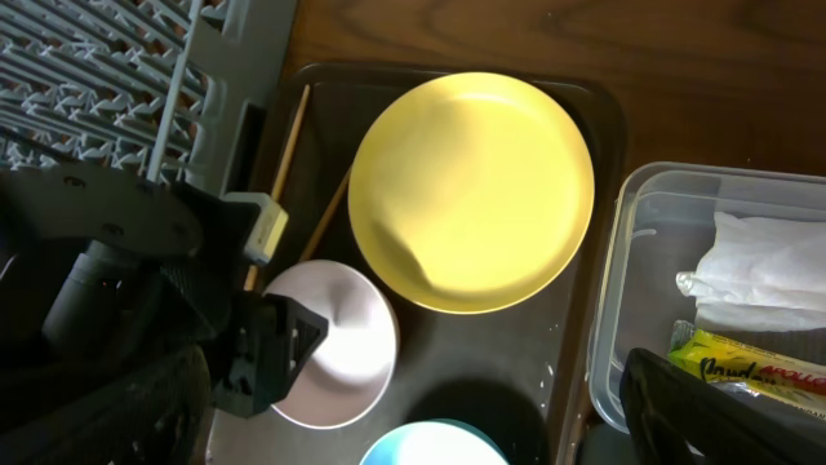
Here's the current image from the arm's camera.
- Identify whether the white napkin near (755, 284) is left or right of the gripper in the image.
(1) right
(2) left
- (1)
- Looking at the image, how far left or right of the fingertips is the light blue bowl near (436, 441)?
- right 0.019 m
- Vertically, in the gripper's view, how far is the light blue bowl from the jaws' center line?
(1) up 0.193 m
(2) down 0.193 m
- (2)
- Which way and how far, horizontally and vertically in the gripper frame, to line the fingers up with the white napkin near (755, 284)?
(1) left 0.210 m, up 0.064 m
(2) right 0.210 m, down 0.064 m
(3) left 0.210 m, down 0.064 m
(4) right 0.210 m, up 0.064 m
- (2)
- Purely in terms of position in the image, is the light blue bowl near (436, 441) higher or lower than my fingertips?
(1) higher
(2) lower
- (2)
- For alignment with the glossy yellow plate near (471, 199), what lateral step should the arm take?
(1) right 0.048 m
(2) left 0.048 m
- (1)
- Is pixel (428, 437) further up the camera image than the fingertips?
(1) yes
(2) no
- (2)
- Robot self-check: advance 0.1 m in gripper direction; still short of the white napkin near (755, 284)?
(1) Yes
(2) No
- (1)
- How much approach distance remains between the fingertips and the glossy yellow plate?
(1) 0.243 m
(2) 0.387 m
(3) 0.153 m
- (1)
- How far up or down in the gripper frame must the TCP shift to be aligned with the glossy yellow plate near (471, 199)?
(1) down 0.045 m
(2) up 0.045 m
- (1)
